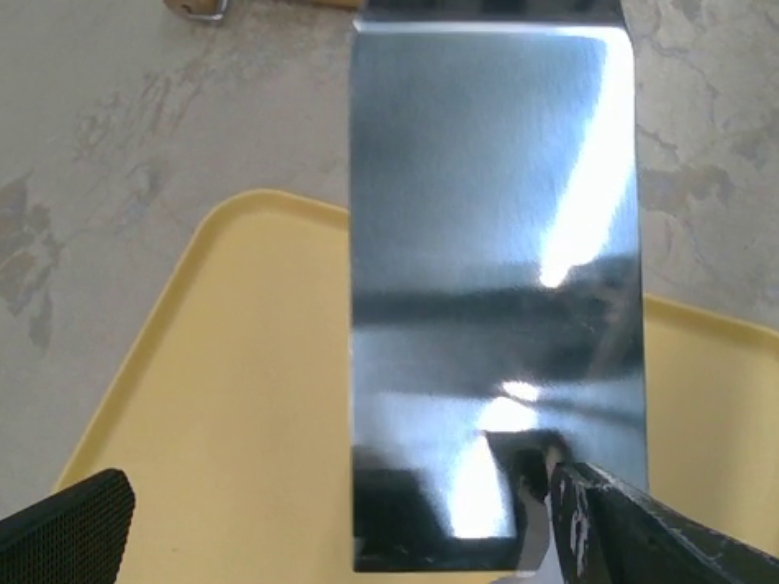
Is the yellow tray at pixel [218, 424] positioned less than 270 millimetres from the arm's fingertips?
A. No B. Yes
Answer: B.
